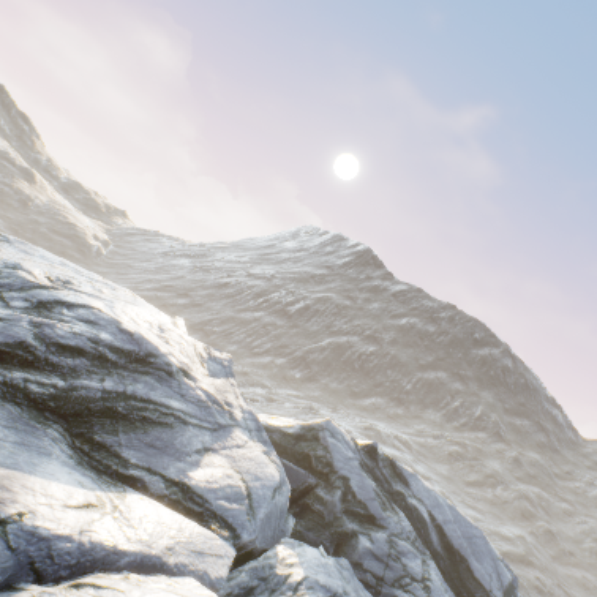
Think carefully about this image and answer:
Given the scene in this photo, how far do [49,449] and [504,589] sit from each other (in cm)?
2113

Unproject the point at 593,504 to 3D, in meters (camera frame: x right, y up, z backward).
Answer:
(46.51, -32.46, -77.27)

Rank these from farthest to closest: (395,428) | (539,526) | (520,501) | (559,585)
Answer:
(395,428) > (520,501) > (539,526) > (559,585)

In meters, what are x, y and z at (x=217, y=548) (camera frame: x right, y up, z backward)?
(-1.90, -6.11, -13.02)

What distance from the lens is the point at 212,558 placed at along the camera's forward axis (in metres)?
12.5

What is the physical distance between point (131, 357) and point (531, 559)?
1989 inches

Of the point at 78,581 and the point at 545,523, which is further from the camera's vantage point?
the point at 545,523

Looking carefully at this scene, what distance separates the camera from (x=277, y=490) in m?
17.5

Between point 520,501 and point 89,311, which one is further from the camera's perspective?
point 520,501

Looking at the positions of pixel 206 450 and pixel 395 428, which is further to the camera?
pixel 395 428

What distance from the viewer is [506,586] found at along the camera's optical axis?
23589mm

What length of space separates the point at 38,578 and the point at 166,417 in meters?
7.31

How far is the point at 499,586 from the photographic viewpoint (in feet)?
76.6

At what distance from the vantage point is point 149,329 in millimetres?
19743

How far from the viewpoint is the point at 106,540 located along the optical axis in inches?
423

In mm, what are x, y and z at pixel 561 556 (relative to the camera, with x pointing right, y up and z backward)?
(30914, -30173, -58154)

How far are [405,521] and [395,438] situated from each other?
49236 millimetres

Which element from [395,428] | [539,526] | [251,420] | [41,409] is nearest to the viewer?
[41,409]

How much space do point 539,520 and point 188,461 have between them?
208 feet

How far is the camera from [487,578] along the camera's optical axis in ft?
76.1

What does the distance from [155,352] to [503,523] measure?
55476 mm

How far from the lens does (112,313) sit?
18421 mm

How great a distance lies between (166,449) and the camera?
15.8 meters
